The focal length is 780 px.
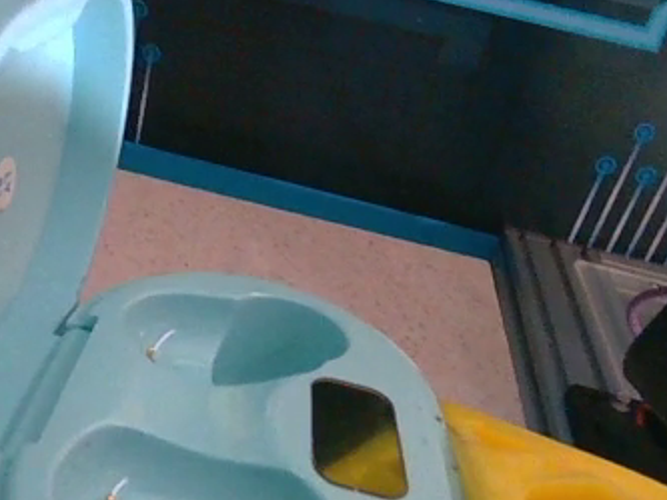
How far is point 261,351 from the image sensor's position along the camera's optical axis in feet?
0.300

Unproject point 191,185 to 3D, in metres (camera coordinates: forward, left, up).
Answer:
(0.717, 0.133, 0.060)

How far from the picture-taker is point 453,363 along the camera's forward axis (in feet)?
1.931

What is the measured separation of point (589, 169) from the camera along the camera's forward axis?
0.732 meters

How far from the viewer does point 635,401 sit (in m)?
0.571

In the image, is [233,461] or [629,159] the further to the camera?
[629,159]

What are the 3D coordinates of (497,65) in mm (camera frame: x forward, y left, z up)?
(685, -140, 160)

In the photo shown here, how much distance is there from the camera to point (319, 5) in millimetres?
664

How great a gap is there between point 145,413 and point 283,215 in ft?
2.052

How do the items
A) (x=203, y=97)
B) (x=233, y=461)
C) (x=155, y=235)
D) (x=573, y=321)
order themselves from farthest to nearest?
(x=203, y=97) → (x=573, y=321) → (x=155, y=235) → (x=233, y=461)

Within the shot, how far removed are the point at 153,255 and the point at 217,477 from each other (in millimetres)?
547

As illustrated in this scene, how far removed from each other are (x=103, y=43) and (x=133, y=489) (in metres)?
0.044

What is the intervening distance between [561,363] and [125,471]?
585 mm

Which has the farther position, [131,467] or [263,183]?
[263,183]

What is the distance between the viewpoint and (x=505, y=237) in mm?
760

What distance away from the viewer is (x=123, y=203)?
0.637 m

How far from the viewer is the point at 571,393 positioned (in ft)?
1.910

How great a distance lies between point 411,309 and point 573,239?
22.6 cm

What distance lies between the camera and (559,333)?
649 millimetres

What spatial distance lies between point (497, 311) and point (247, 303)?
58.3 cm

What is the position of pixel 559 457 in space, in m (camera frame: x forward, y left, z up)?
(0.078, -0.020, -0.019)

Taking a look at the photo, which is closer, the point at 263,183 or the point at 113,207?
the point at 113,207

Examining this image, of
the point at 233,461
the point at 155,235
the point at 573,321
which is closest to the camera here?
the point at 233,461
